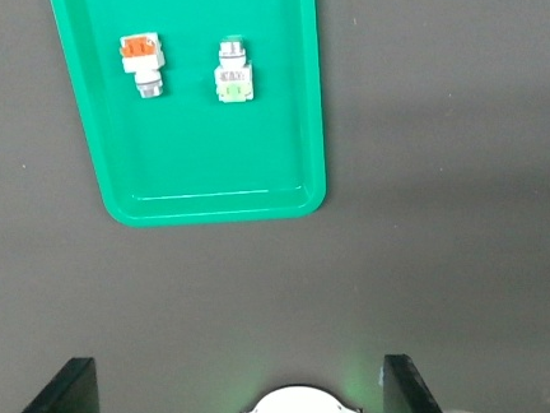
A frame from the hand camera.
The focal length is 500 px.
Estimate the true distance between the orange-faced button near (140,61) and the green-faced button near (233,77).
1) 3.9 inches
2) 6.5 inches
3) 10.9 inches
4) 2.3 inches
1
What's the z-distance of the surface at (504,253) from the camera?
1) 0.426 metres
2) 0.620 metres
2
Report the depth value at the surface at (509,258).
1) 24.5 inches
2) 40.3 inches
1
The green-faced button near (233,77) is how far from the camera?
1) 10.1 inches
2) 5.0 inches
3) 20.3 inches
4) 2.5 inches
3
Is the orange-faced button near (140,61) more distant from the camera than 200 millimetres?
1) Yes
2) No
1
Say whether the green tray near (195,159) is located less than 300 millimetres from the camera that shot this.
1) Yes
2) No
2
